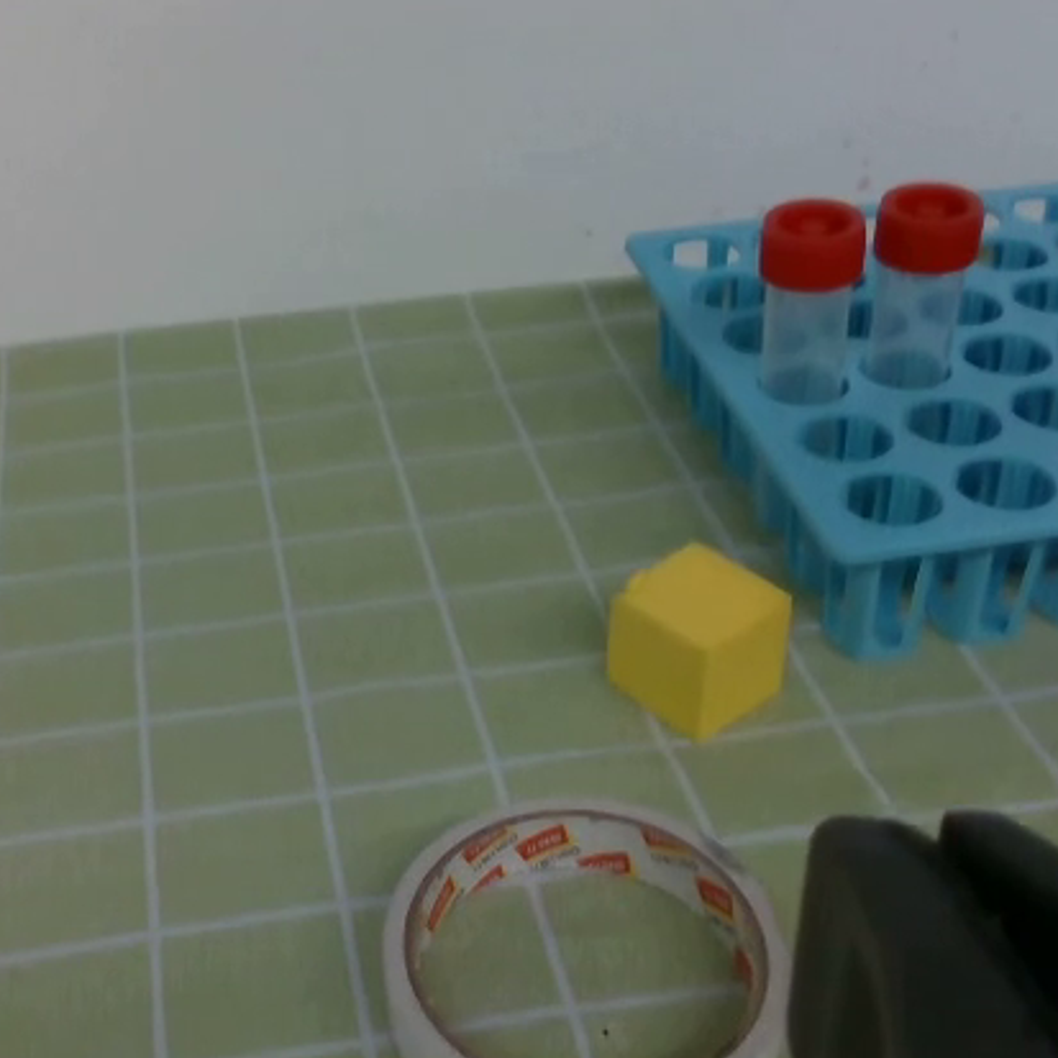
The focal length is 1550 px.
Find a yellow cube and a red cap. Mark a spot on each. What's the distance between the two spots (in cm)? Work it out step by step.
Yellow cube: at (700, 626), depth ≈ 43.3 cm
Red cap: at (810, 236), depth ≈ 46.6 cm
Gap in the image plane ≈ 12.1 cm
Depth gap = 46.6 - 43.3 = 3.3 cm
Distance = sqrt(gap in the image plane^2 + depth gap^2) = sqrt(12.1^2 + 3.3^2) = 12.5 cm
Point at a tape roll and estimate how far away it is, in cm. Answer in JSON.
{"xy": [559, 836], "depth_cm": 40.5}
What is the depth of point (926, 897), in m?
0.098
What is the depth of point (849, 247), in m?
0.462
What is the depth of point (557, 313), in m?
0.662
